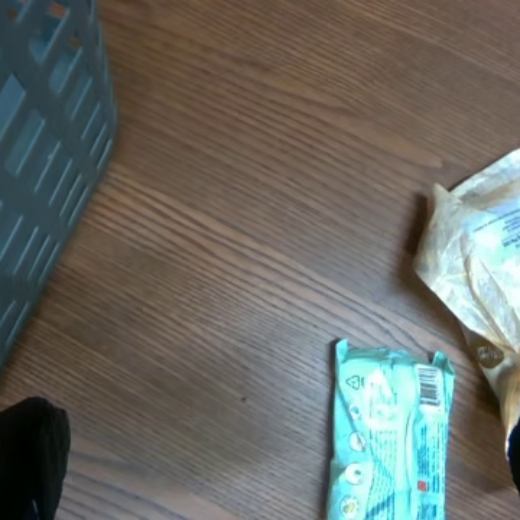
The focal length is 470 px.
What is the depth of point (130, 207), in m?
0.321
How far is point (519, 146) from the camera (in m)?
0.363
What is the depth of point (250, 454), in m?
0.301
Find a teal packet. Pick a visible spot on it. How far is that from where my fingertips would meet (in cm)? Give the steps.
Where the fingertips would meet: at (278, 427), depth ≈ 9.5 cm
Teal packet: at (392, 402), depth ≈ 29.4 cm
Ahead = object depth − fingertip depth = 29.4 − 9.5 = 19.9 cm
Right of the fingertips ≈ 6.9 cm
Down from the fingertips ≈ 5.5 cm
Straight-line distance = √(ahead² + right² + down²) = √(19.9² + 6.9² + 5.5²) = 21.8 cm
